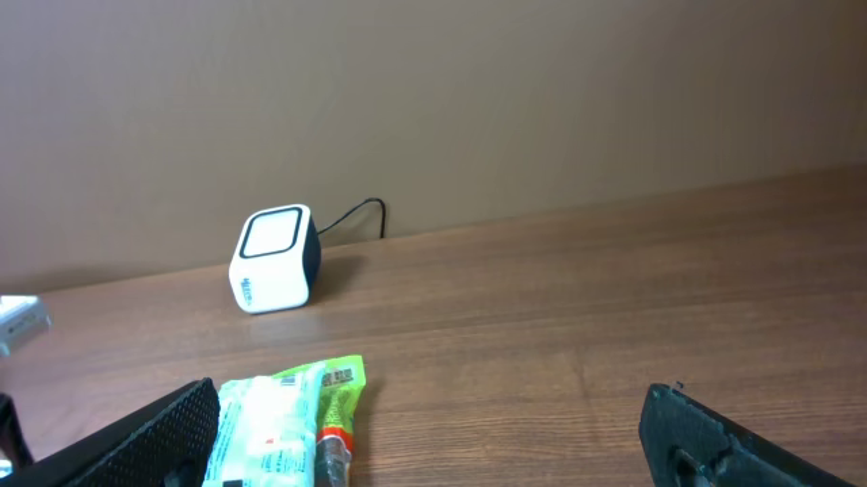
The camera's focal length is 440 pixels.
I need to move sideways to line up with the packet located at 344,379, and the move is 2.7 in left.
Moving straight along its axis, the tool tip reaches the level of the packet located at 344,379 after 7.8 in.
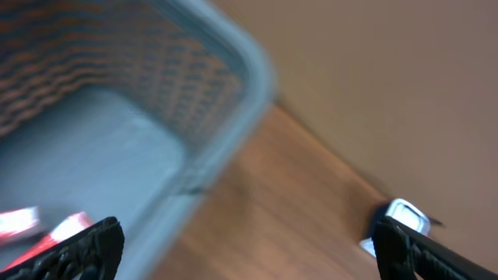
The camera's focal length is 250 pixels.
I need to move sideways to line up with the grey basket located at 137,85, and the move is 7.2 in left.
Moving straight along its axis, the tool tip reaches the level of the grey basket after 13.3 in.
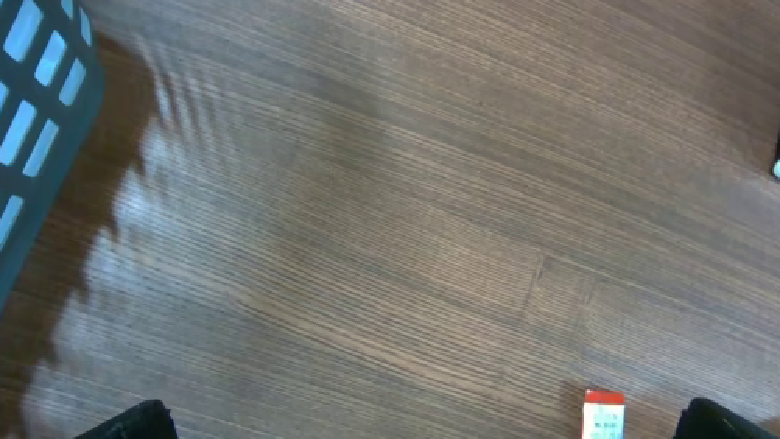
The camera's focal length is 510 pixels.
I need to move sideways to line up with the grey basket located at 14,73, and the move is 6.2 in left.
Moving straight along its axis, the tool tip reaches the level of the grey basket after 5.1 in.
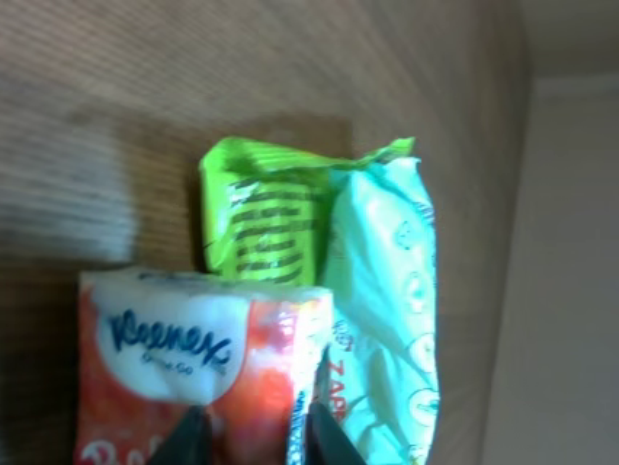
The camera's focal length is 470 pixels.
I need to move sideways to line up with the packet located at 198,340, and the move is 0.4 in left.
